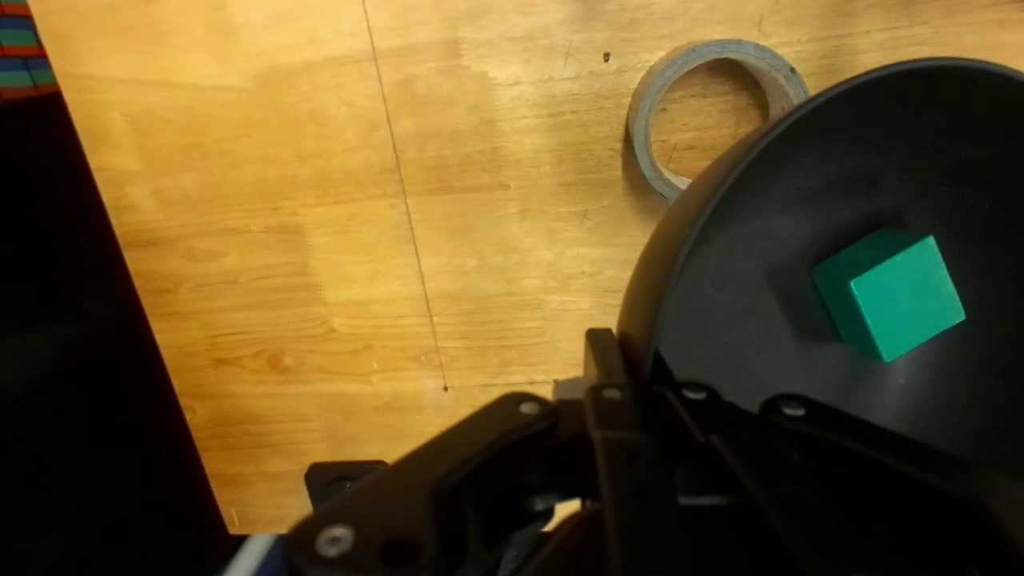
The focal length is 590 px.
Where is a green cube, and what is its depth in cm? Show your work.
Position in the image: (903, 295)
Edge pixels: (862, 238), (916, 346)
Size in the image = sqrt((916 - 862)**2 + (346 - 238)**2) = 121 px
Real size ~ 3.7 cm
Depth = focal length * real size / size in the image = 590 * 3.7 / 121 = 18.0 cm
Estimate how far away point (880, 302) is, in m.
0.179
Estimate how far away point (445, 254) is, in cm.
40.6
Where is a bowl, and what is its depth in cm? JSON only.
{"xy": [815, 200], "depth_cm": 18.7}
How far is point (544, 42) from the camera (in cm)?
34.9
